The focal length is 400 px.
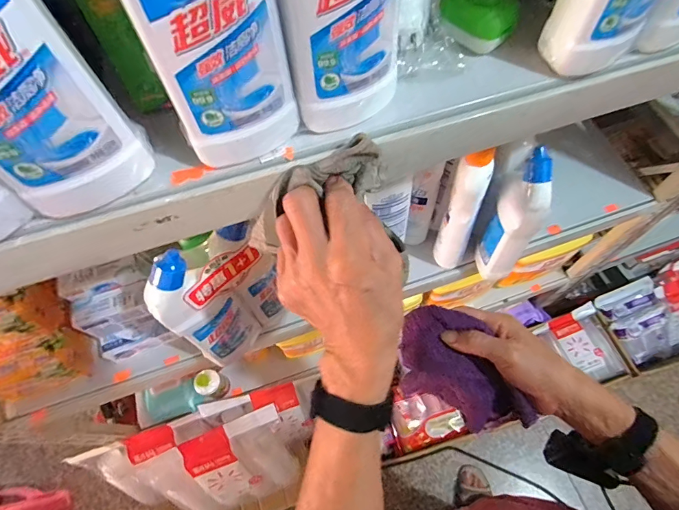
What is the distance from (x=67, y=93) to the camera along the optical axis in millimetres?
238

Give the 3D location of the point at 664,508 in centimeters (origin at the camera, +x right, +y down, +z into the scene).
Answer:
(30.0, 23.4, 34.8)

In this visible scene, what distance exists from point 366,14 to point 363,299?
18.3cm

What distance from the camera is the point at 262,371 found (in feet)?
3.32

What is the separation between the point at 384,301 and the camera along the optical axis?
29.0 centimetres

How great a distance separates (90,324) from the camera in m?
0.57

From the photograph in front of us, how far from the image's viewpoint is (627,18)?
289mm

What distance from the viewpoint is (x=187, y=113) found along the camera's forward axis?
0.863 ft

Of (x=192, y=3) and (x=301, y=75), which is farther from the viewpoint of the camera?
(x=301, y=75)

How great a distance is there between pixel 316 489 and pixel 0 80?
322 mm

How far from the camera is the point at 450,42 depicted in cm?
33.6

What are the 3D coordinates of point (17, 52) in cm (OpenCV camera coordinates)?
(-15.5, -9.8, 21.0)

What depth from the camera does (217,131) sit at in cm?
28.0

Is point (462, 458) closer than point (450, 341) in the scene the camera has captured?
No

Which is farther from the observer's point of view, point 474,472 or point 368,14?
point 474,472

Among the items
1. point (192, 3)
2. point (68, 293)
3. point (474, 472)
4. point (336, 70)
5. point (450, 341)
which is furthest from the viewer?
point (474, 472)

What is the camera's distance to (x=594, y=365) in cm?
112.5

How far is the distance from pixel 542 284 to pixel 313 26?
964mm

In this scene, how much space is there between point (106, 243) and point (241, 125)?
0.465 ft

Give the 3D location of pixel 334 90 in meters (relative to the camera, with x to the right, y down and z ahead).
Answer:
(-0.002, -0.116, 0.284)

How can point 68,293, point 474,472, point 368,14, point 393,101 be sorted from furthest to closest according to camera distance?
point 474,472 > point 68,293 > point 393,101 > point 368,14

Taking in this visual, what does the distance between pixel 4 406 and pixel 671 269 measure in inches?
65.37

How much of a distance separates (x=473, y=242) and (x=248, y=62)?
495 mm
